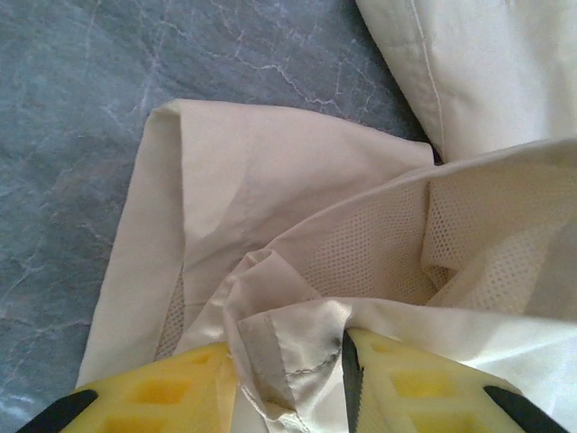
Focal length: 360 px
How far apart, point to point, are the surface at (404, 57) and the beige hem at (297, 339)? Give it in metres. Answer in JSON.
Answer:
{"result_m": 0.115}
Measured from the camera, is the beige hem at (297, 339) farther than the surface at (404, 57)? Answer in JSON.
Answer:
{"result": false}
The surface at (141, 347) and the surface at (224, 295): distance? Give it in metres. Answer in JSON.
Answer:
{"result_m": 0.040}
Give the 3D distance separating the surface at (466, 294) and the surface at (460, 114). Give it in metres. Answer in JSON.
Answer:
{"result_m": 0.078}
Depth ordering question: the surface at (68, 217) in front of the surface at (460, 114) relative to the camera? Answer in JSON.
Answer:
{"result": true}
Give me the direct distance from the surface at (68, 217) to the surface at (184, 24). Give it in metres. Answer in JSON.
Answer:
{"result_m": 0.072}
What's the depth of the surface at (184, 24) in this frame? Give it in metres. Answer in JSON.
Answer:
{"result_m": 0.116}
